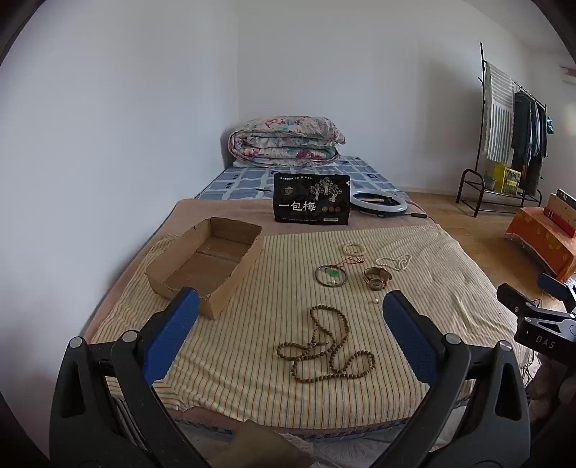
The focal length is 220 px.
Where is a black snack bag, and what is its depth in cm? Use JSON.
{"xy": [306, 198], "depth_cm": 67.7}
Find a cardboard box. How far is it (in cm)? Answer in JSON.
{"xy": [212, 255], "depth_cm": 52.5}
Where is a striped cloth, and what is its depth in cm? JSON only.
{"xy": [226, 368], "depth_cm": 28.3}
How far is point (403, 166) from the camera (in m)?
1.86
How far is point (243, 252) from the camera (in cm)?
54.0
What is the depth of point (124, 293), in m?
0.39
